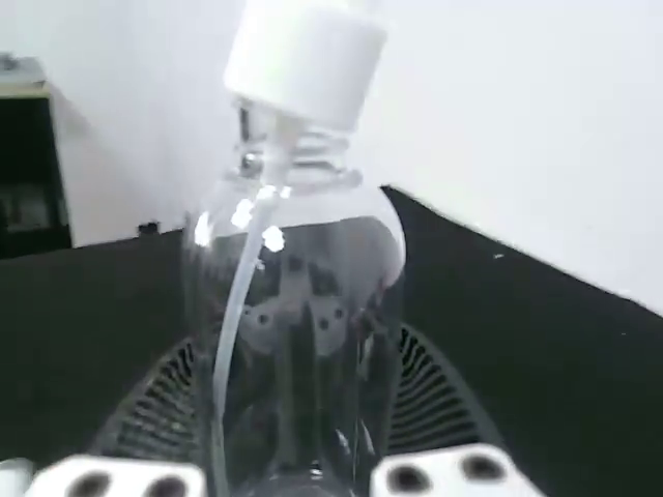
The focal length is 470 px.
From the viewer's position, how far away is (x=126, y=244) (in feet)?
1.216

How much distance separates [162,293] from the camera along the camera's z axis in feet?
1.040

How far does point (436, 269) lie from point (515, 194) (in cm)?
14.5

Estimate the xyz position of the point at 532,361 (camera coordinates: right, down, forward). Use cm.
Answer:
(12.3, 7.0, 28.0)

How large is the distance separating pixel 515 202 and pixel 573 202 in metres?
0.057

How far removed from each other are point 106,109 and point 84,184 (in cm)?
30.1

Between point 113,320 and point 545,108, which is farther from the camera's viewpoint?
point 545,108

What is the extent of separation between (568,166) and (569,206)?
35 millimetres

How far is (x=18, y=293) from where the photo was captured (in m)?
0.313

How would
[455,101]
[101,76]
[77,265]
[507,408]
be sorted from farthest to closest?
[101,76] → [455,101] → [77,265] → [507,408]

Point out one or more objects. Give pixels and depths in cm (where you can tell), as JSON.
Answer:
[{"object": "white wall", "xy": [518, 124], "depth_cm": 43.7}, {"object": "capped bottle", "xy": [301, 281]}]

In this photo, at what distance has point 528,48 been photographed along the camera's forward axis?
413 mm

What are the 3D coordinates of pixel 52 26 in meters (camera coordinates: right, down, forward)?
(-0.885, -0.706, 1.524)

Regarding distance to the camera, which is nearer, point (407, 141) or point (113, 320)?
point (113, 320)

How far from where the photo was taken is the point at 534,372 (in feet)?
0.890

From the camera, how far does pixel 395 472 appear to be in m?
0.075

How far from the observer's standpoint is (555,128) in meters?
0.409

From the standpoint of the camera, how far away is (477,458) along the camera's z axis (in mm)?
78
